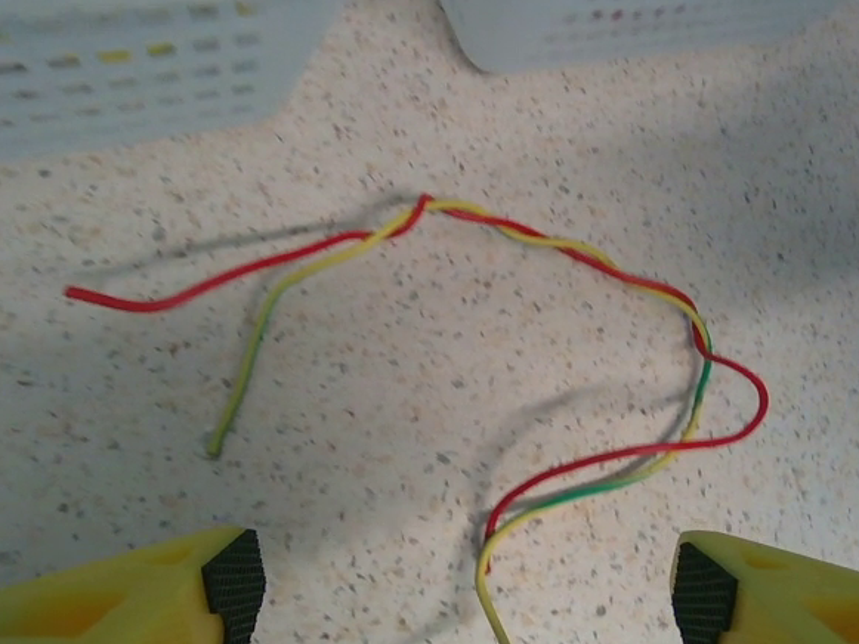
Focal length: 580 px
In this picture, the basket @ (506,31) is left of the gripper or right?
That's right.
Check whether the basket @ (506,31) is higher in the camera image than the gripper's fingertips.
Yes.
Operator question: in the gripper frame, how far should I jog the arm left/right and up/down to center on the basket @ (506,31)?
You'd move 0.6 inches to the right and 3.2 inches up.
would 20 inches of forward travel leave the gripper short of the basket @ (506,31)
No
